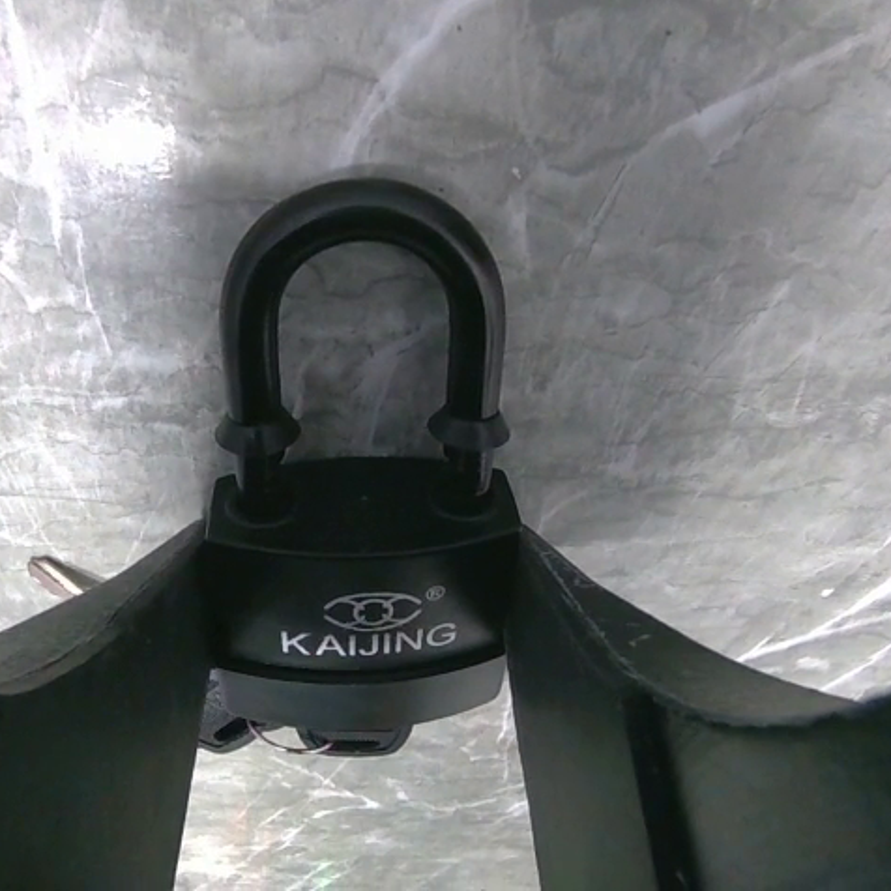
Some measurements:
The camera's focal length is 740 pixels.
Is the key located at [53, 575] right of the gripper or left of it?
left
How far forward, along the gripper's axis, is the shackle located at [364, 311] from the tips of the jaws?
0.9 centimeters
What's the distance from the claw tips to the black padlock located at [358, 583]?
3.1 centimeters
